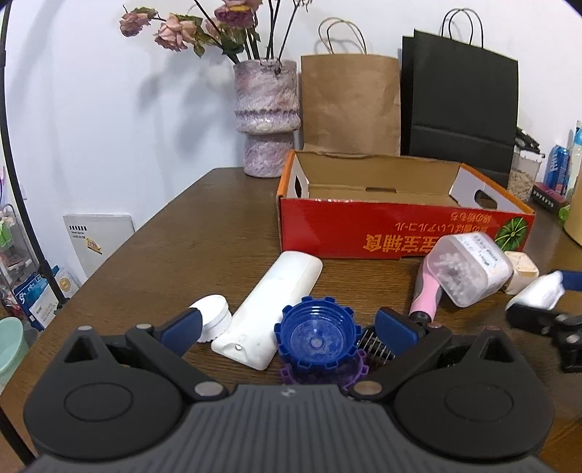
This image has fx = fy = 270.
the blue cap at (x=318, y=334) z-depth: 16.5 centimeters
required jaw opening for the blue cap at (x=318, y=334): 5.4 centimeters
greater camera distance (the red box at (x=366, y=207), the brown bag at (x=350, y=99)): The brown bag
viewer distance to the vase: 43.8 centimeters
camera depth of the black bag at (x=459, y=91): 39.0 centimeters
